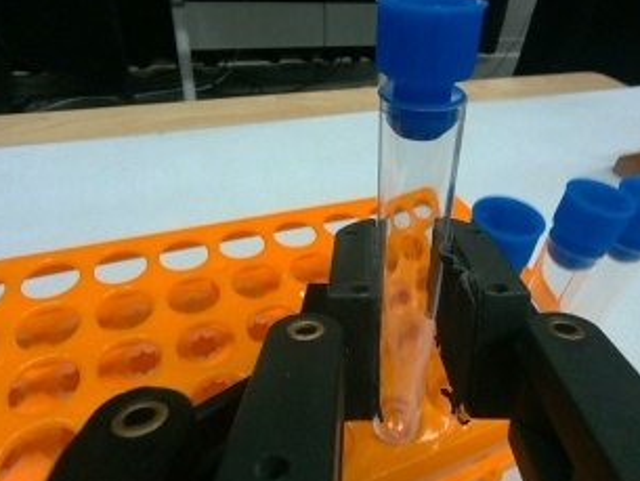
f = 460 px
Query: If you rotated the image a half turn, which side of the blue cap at (594,211) would the blue-capped tube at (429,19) be on, right or left?
Result: right
Query: If the blue-capped tube got shoved toward the blue cap at (594,211), would it move to the right from the camera's view?
Result: yes
Query: If y increases upward from the bottom of the image, is the y of the blue cap at (594,211) minus the y of the blue-capped tube positive or negative?
Result: negative
Query: Moving at the same steady speed straight from the camera, which could the gripper reach first, the blue-capped tube or the blue cap at (594,211)?
Result: the blue-capped tube
Query: Would the blue cap at (594,211) need a longer hook than the blue-capped tube to pull it in to the camera?
Result: yes
